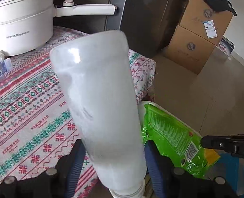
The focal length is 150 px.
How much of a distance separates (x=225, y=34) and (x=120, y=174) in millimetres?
2558

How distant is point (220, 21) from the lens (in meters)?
0.739

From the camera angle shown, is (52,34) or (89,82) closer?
(89,82)

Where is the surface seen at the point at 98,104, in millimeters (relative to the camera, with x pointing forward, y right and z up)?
(90, -15, -3)

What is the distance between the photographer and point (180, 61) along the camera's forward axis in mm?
1070

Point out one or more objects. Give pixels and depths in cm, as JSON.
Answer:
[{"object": "white pot", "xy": [17, 26], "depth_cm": 25.9}, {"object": "frosted white bottle", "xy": [96, 104], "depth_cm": 9.0}]

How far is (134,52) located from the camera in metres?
0.403

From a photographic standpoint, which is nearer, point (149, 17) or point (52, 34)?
point (52, 34)

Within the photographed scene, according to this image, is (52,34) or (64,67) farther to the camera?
(52,34)

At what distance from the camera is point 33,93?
10.40 inches

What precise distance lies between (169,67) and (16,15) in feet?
3.275

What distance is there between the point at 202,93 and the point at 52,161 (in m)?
1.016

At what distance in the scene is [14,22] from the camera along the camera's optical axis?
0.801 ft

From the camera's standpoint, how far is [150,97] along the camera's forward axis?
1.549 feet

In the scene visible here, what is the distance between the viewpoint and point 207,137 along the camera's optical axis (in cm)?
19.3

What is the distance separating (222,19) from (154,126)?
98.3 centimetres

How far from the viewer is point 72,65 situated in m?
0.078

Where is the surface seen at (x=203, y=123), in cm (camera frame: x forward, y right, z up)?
(74.3, 46.8, -13.0)
